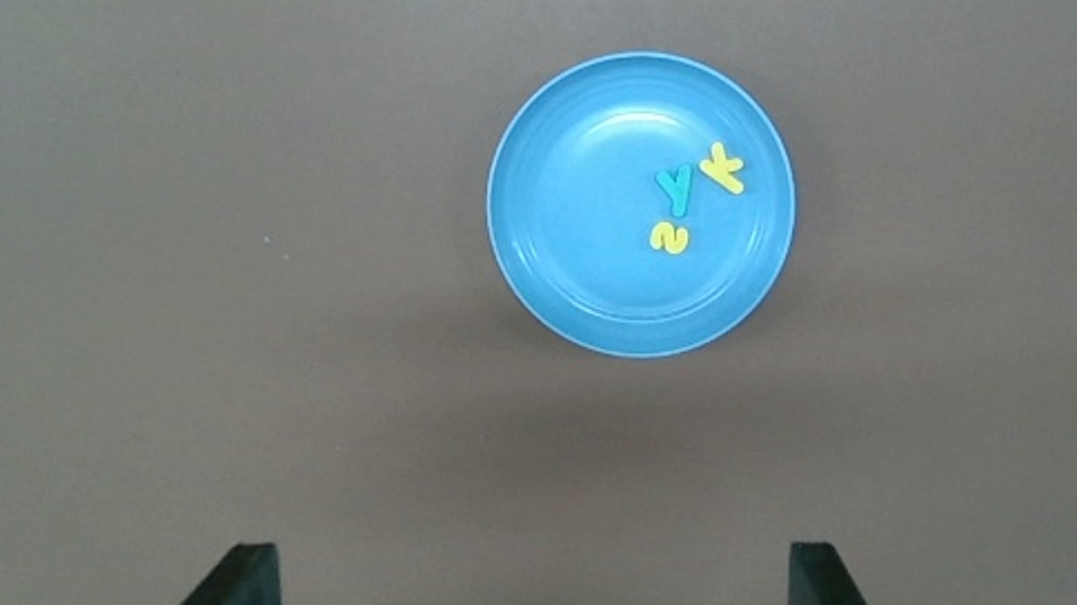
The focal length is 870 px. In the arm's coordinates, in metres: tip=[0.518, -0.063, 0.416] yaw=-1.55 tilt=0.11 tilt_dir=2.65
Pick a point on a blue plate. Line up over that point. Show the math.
Blue plate: pixel (637, 239)
Where the gripper would land: (611, 212)
Offset right in the image: about 0.018 m
Offset up in the image: about -0.017 m
Image right, in the arm's axes = (cos(yaw), sin(yaw)) = (cos(-1.55), sin(-1.55)) = (0.021, -1.000)
Image up, in the arm's axes = (-sin(yaw), cos(yaw)) = (1.000, 0.021)
Move = offset right * image right + offset up * image up = 0.018 * (0.021, -1.000) + (-0.017) * (1.000, 0.021) = (-0.017, -0.018) m
New position = tip + move = (0.518, -0.063) + (-0.017, -0.018) = (0.501, -0.081) m
Distance to move = sqrt((-0.017)^2 + (-0.018)^2) = 0.025 m
Lined up before the move (within 0.02 m)? 0.025 >= 0.02, so no
